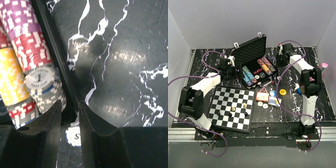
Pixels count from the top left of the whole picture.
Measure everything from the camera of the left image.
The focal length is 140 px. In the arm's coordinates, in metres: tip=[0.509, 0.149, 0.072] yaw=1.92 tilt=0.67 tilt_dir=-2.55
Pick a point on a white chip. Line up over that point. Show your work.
White chip: at (74, 134)
Spot straight below the gripper: (73, 97)
Offset right in the picture ≈ -0.004 m
Offset up in the picture ≈ -0.071 m
Picture right, in the arm's axes = (cos(yaw), sin(yaw)) = (cos(1.92), sin(1.92)) = (-0.342, 0.940)
Picture up, in the arm's axes = (-sin(yaw), cos(yaw)) = (-0.940, -0.342)
Move = offset right · picture right + offset up · picture up = -0.004 · (-0.342, 0.940) + (-0.071) · (-0.940, -0.342) = (0.068, 0.021) m
New position = tip + move = (0.509, 0.149) + (0.068, 0.021) = (0.577, 0.170) m
Distance to move = √(0.068² + 0.021²) = 0.071 m
Lined up already (within 0.02 m)? 0.071 ≥ 0.02, so no
